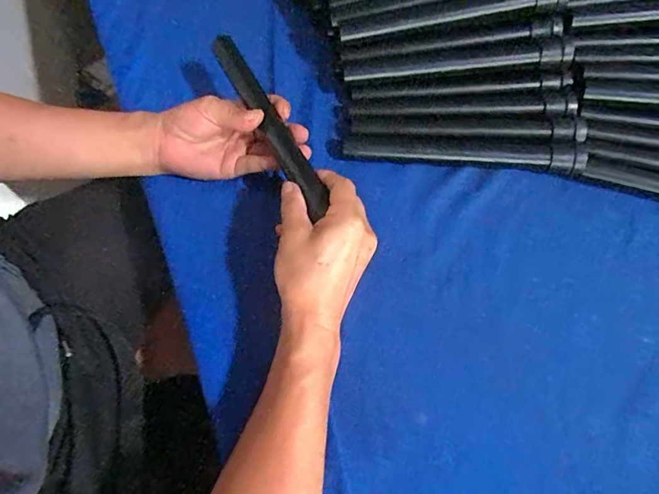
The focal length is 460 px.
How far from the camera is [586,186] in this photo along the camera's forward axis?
0.473 metres

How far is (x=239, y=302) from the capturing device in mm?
456

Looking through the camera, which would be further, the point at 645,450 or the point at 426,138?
the point at 426,138

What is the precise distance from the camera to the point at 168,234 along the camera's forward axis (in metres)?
0.478

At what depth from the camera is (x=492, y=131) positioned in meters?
0.495

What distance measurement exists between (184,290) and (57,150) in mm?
175

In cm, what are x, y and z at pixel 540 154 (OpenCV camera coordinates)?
(21.7, -9.5, 47.7)

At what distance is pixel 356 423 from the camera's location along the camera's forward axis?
0.377m

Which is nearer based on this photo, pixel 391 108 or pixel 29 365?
pixel 29 365

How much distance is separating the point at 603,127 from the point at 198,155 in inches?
16.84

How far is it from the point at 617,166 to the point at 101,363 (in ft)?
1.867

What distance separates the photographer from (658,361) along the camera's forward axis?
39.4cm

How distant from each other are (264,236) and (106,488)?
0.275m

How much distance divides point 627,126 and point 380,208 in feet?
0.931

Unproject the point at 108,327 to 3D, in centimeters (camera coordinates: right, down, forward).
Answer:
(-23.8, 8.7, 50.0)

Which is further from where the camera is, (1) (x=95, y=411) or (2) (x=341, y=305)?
(1) (x=95, y=411)

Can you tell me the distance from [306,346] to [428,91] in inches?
12.96

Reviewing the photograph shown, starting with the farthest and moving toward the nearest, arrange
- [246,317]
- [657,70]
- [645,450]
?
1. [657,70]
2. [246,317]
3. [645,450]

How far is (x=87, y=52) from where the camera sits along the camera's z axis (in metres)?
1.280

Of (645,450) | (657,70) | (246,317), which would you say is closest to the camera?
(645,450)

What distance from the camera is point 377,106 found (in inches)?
20.15

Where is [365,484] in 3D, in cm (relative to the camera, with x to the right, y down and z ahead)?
(2.7, 18.3, 35.5)

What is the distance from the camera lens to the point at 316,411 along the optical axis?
324mm
